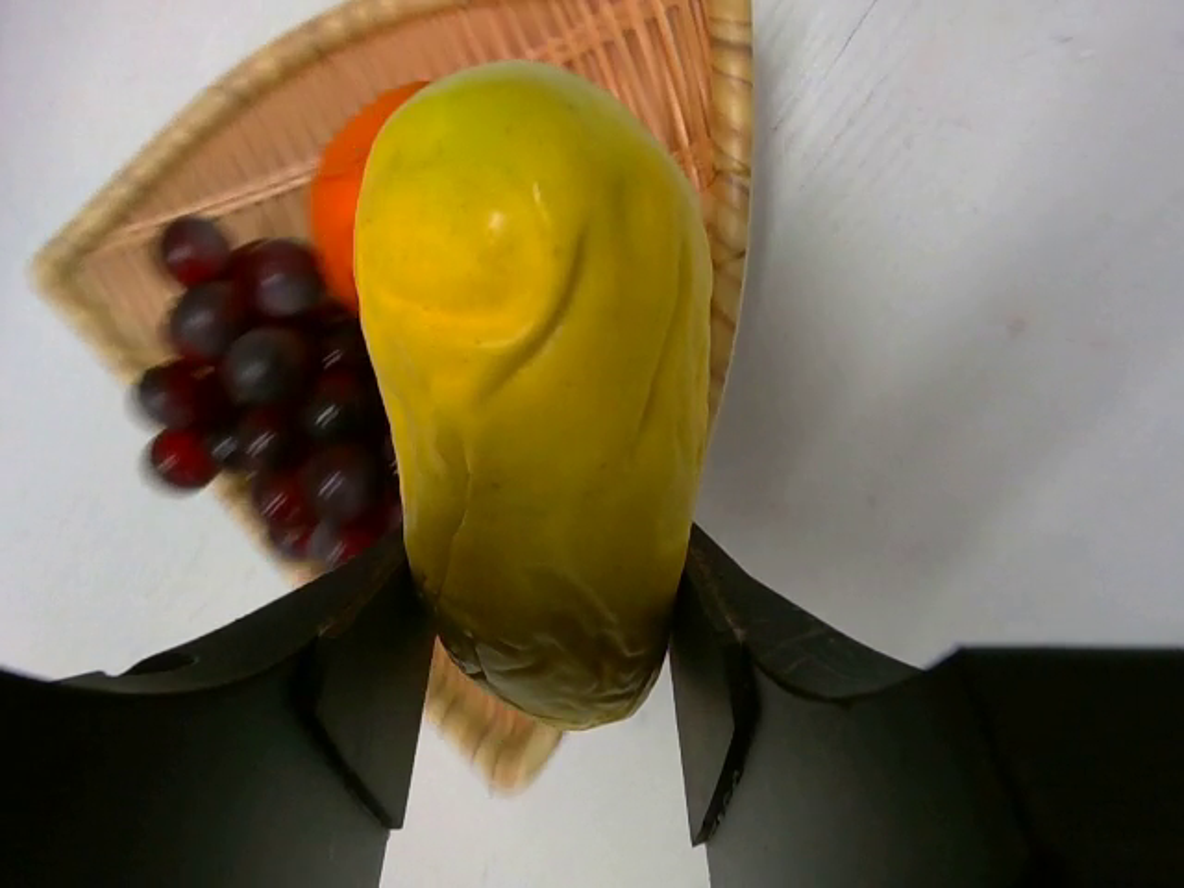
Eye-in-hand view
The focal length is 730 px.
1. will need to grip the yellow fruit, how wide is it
4.3 centimetres
